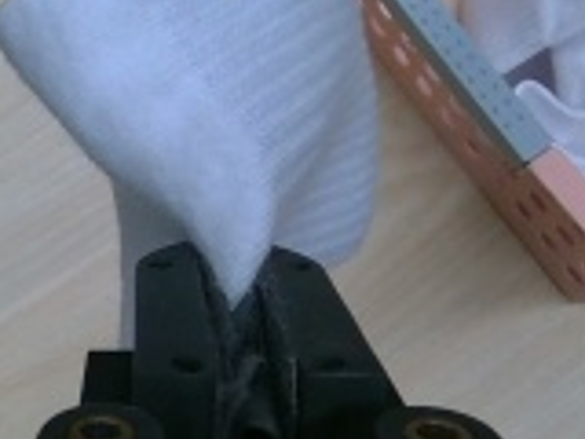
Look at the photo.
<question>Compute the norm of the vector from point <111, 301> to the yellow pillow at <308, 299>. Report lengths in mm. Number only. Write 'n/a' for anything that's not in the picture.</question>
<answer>n/a</answer>
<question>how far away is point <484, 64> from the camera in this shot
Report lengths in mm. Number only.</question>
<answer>261</answer>
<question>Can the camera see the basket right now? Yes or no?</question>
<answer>Yes.</answer>
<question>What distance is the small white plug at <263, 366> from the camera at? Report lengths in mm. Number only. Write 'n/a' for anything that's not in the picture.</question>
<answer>n/a</answer>
